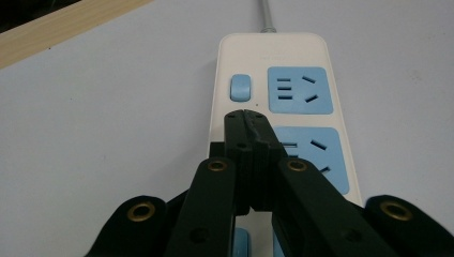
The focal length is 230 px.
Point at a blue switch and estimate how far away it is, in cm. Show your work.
Position in the image: (240, 84)
Opposite edges: (230, 87), (250, 87)
Size in the image = 250 - 230 = 20 px
True size ~ 1.1 cm
Distance = focal length * true size / size in the image = 230 * 1.1 / 20 = 12.7 cm
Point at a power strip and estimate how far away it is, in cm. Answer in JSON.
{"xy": [274, 77], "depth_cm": 13.8}
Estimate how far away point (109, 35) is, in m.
0.214
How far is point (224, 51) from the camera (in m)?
0.152
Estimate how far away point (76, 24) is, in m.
0.255
